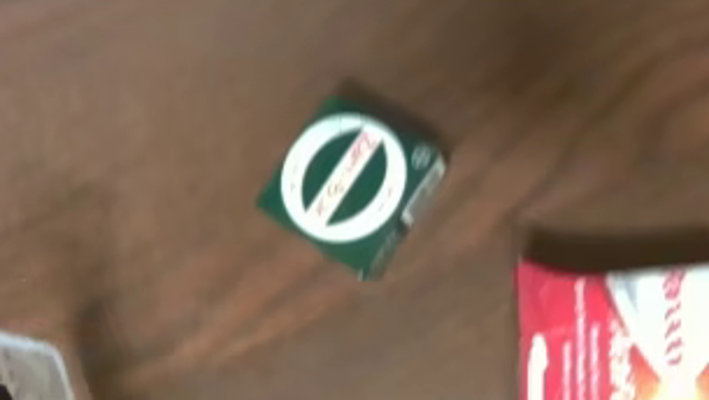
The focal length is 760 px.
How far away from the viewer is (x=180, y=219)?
1.225 feet

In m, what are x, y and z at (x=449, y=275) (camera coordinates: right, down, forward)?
(0.042, 0.033, 0.331)

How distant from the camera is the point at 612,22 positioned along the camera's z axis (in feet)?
1.131

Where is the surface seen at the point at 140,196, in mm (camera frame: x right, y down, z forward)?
(-106, -2, 383)

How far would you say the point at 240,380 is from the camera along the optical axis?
13.48 inches

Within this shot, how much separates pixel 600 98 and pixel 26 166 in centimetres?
29.4

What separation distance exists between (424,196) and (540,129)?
6.3cm

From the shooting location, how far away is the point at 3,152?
412 mm

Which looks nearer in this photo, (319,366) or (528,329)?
(528,329)

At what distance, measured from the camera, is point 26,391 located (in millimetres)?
323

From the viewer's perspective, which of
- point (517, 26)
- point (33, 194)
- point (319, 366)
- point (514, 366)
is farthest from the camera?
point (33, 194)

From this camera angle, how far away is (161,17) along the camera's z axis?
411 mm

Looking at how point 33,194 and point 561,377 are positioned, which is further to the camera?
point 33,194

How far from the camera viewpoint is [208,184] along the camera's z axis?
0.375 metres

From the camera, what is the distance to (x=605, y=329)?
274mm

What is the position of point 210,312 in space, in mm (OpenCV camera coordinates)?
(-66, 52, 355)

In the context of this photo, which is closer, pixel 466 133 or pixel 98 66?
pixel 466 133

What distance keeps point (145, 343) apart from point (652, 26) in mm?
278

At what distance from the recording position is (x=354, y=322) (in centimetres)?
33.6

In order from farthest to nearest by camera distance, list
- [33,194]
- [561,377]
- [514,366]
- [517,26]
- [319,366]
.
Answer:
[33,194] > [517,26] > [319,366] > [514,366] > [561,377]

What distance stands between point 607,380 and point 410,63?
0.573ft

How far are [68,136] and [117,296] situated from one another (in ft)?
0.310

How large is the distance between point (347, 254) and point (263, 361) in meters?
0.065
